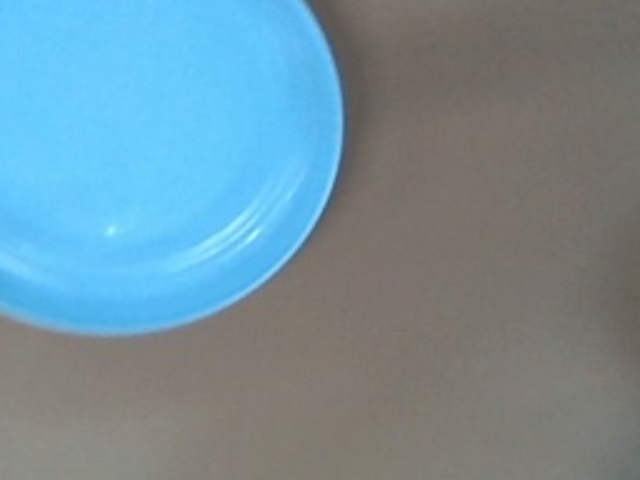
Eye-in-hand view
1. Depth estimate for the spot at [128, 121], please.
41.0 cm
2. Need the closer of the spot at [78, 283] and the spot at [333, 423] to the camera.
the spot at [78, 283]
3. How far does the camera sit from the spot at [448, 221]?
46.4 cm
4. What's the range from the camera to the spot at [188, 383]?
49.5 cm
5. From the camera, how far is the spot at [578, 93]?
43.8 cm
